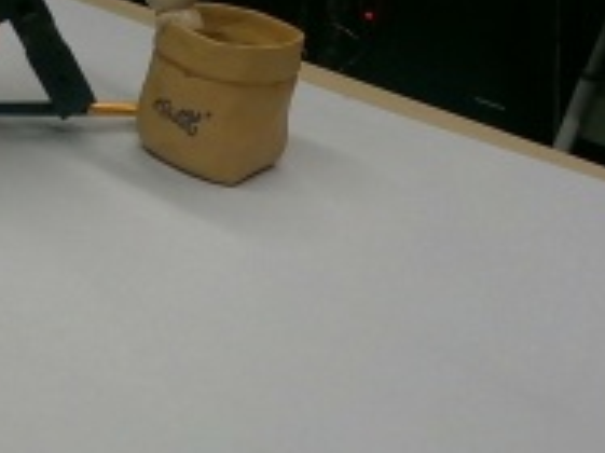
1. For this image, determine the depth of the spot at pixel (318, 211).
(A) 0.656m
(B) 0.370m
(B) 0.370m
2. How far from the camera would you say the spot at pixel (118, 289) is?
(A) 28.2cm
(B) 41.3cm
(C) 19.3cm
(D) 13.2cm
(A) 28.2cm
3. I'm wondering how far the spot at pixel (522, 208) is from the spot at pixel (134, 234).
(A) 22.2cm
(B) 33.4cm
(A) 22.2cm
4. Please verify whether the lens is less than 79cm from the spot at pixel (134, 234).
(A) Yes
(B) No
(A) Yes
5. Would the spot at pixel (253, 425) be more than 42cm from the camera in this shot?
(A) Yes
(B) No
(B) No
